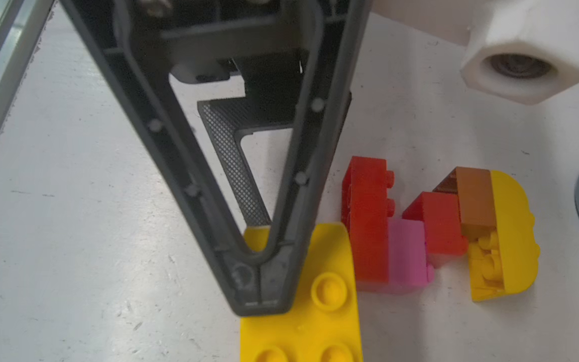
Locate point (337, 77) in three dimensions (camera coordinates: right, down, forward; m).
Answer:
(0.010, -0.020, 0.072)

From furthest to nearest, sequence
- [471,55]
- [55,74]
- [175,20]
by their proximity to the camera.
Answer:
[55,74] → [471,55] → [175,20]

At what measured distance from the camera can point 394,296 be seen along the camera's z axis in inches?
7.54

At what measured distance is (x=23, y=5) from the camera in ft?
0.81

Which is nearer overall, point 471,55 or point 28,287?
point 471,55

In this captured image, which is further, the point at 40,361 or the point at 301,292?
the point at 40,361

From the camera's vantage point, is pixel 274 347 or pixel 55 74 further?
pixel 55 74

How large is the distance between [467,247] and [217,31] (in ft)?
0.53

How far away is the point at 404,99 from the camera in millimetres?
248

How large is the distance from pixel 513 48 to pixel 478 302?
0.15 m

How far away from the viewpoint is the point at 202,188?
0.264 ft

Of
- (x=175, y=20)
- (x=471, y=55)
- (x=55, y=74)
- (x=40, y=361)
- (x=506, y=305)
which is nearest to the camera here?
(x=175, y=20)

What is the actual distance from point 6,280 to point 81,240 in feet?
0.13

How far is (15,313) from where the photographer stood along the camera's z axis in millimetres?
168

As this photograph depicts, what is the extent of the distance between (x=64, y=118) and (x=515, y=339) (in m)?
0.30

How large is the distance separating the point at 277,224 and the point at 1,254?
187mm

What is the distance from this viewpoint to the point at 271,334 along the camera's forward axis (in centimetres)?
8.7

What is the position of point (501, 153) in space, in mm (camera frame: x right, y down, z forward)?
(145, -16, 238)

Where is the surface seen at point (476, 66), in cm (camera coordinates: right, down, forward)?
(5.2, -2.9, 9.8)

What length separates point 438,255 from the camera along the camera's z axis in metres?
0.18

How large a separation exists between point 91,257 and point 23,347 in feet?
0.17

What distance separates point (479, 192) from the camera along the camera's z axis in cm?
19.0

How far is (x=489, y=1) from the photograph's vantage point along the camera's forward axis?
0.309ft
